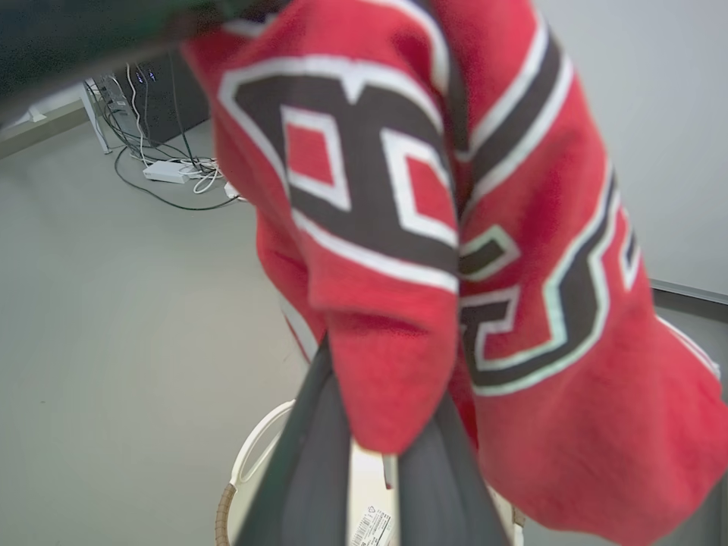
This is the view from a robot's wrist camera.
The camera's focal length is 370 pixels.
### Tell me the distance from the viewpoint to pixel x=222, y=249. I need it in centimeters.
102.0 cm

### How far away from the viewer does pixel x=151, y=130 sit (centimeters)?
164.0 cm

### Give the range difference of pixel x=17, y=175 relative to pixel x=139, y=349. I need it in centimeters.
91.5 cm

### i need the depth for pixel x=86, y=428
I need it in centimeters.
66.2 cm

